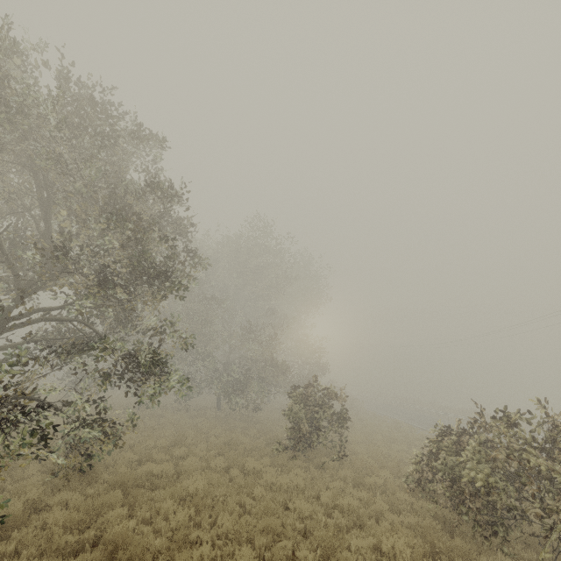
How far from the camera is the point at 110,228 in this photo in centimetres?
679

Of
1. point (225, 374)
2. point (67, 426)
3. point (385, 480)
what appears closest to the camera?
point (67, 426)

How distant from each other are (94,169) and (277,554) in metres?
9.64

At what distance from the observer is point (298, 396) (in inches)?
537

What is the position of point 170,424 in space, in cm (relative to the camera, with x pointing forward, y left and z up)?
(1673, 656, -860)

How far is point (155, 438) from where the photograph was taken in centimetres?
1301

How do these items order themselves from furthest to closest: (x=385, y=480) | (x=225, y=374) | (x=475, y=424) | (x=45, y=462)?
(x=225, y=374) > (x=385, y=480) > (x=45, y=462) > (x=475, y=424)

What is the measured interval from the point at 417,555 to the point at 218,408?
20.2 meters

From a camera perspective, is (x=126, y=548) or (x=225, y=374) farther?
(x=225, y=374)

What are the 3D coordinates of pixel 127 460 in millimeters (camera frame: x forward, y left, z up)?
(10500, 5726, -6743)

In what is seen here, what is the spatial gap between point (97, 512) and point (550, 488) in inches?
424

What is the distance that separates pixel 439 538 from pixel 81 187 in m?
13.3

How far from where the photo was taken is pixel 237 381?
22.2 meters

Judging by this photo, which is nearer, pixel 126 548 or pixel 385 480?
pixel 126 548

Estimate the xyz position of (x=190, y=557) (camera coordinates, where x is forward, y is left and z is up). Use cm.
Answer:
(561, 180, -554)

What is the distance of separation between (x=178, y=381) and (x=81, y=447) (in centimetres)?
334

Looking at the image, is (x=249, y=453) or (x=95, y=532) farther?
(x=249, y=453)

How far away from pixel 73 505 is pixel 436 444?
10710mm

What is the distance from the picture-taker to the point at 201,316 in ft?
66.5

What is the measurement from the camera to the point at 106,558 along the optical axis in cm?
544

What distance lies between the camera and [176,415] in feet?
63.3

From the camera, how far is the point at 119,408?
19.2m

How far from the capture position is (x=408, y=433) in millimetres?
21797
